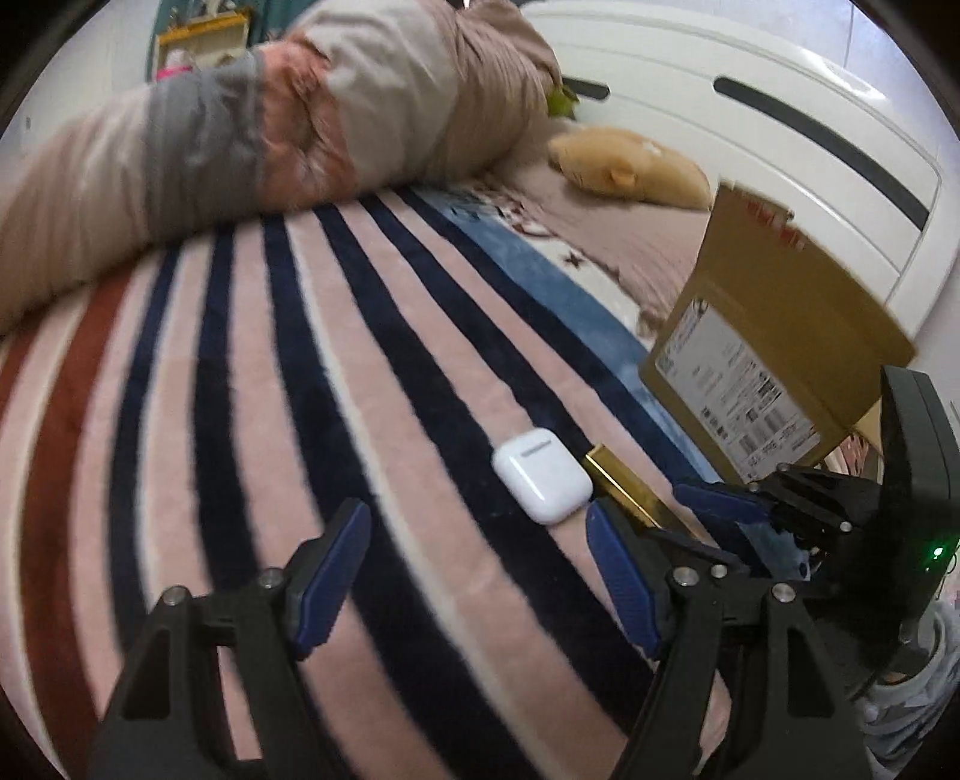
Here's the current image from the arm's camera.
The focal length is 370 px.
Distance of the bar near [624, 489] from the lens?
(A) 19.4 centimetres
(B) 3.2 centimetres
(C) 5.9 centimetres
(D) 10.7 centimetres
A
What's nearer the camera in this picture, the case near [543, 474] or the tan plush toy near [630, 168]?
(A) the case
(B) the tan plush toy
A
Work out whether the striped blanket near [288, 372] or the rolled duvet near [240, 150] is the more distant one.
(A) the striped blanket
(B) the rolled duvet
B
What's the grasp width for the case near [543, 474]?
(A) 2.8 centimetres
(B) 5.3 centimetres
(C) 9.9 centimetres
B
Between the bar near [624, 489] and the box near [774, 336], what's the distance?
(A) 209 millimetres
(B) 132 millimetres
B
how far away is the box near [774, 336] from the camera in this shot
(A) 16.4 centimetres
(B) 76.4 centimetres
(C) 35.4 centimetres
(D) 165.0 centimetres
A
